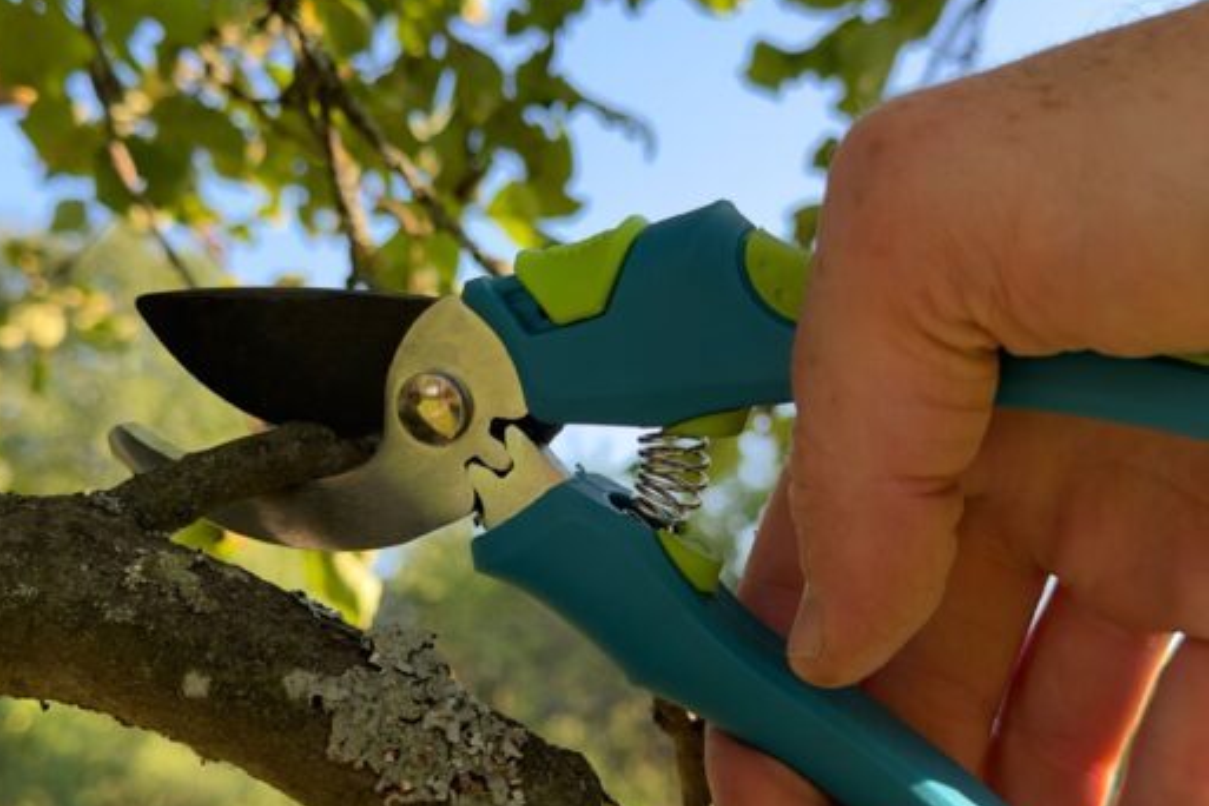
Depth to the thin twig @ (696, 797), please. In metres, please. 0.391
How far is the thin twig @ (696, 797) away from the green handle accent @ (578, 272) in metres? 0.105
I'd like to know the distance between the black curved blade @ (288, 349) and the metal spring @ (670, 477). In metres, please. 0.073
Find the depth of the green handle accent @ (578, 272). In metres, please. 0.360
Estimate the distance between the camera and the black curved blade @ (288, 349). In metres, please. 0.374
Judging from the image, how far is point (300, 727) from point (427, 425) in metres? 0.086
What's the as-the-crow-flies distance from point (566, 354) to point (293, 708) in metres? 0.093
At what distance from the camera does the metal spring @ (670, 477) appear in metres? 0.370
